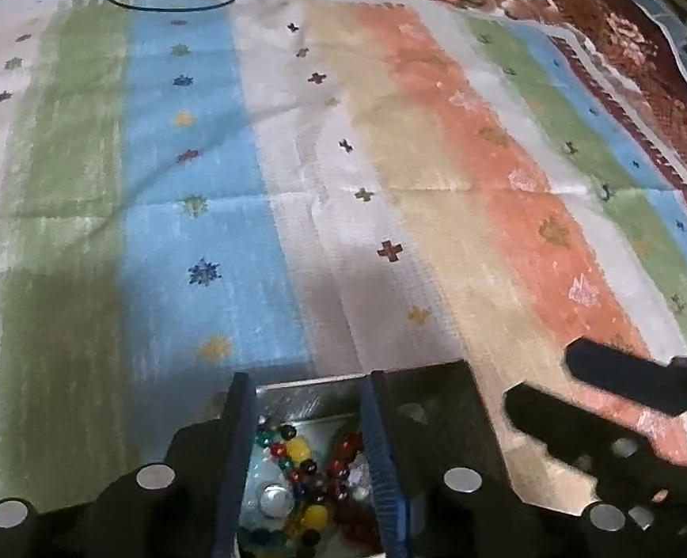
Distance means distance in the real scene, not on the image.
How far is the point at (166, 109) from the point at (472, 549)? Somewhere around 442 millimetres.
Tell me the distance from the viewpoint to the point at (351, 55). The camera is 541 millimetres from the point at (351, 55).
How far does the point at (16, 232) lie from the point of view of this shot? Its depth is about 300 millimetres.
